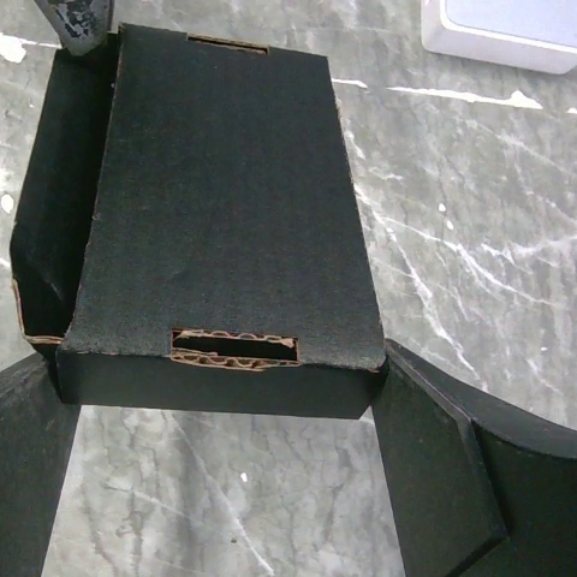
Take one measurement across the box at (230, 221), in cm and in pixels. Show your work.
Real size ≈ 9.2 cm
Endpoints: (18, 211), (359, 228)
Size in pixels = sqrt((359 - 18)^2 + (228 - 211)^2) = 341 px
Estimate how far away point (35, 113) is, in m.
0.256
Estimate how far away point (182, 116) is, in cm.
16.1
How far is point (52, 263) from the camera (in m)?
0.128
